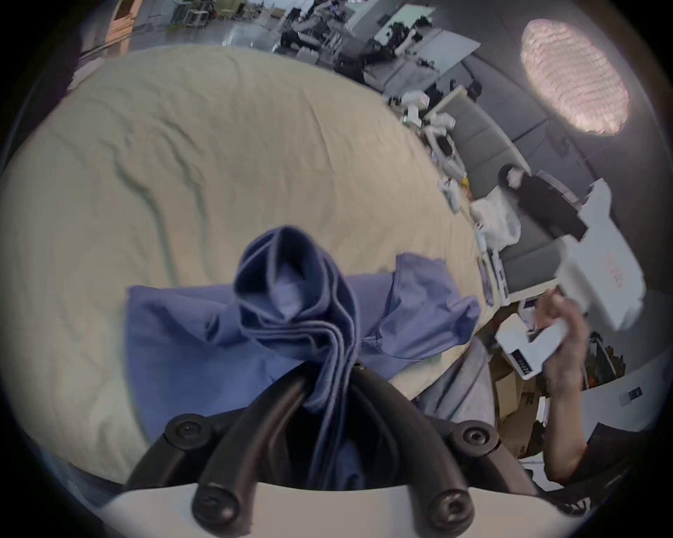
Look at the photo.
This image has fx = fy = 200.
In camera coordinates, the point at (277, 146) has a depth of 0.254 metres.
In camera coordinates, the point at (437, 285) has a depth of 0.261 metres.
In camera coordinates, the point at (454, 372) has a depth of 0.330 metres.
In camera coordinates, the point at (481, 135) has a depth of 0.682 metres.
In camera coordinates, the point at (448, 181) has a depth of 0.563 metres.
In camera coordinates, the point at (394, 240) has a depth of 0.319 metres.
